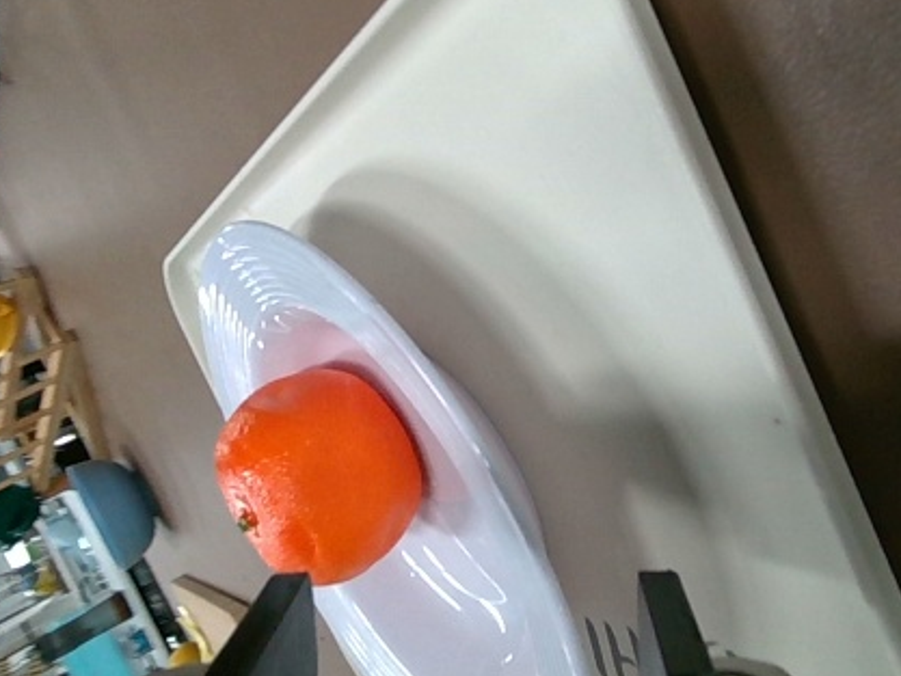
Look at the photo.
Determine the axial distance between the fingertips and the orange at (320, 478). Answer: ~10.5 cm
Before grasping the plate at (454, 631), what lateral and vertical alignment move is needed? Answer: 1.6 cm to the left, 7.9 cm down
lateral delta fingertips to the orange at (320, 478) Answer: 5.6 cm to the left
